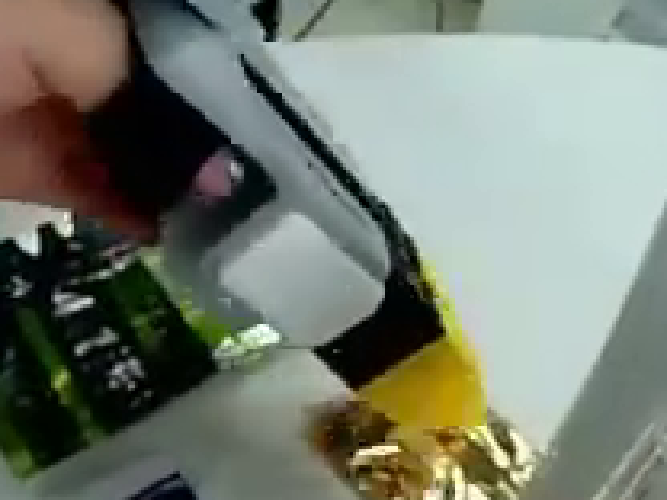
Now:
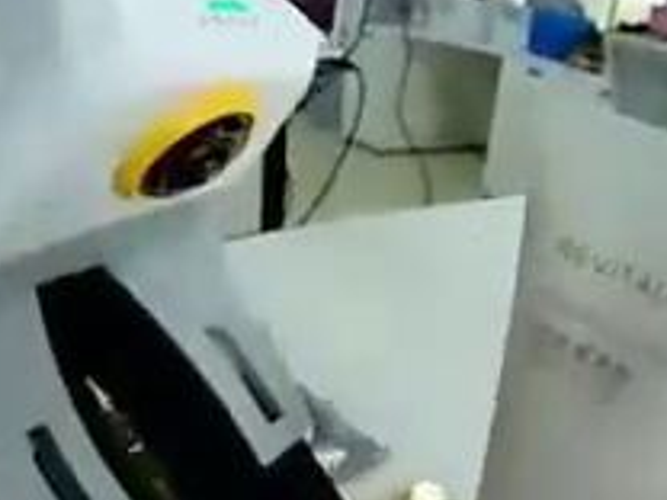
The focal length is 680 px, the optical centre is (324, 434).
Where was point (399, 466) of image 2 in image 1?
hidden
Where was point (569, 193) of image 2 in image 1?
out of view
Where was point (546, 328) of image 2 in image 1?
out of view
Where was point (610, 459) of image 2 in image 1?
out of view
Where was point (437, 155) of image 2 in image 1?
out of view
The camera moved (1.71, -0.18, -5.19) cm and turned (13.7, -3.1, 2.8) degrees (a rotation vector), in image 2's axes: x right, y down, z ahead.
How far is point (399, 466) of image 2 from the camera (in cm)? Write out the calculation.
In image 1: hidden, so can't triangulate
Depth ~ 31.6 cm
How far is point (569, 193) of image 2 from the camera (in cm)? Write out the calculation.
In image 1: out of view, so can't triangulate
Depth ~ 11.5 cm
